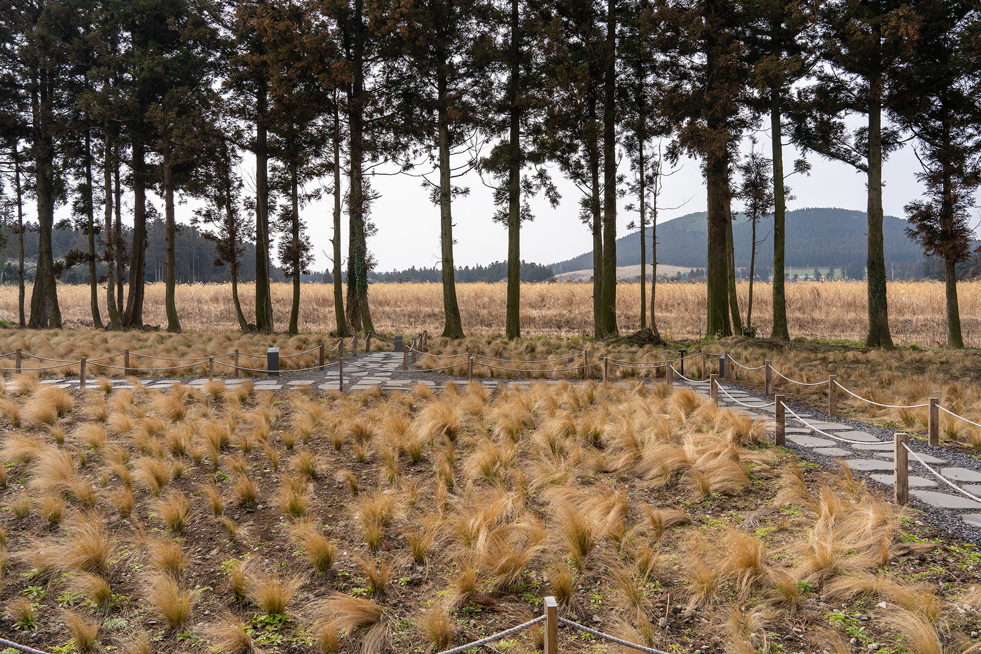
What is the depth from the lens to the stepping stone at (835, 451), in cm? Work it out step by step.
Edges: (814, 451), (850, 452)
True size across the view ≈ 36.4 cm
Size in pixels = √((850 - 814)² + (452 - 451)²) = 36 px
Focal length ≈ 570 px
Distance = focal length × true size / size in pixels = 570 × 36.4 / 36 = 576.3 cm
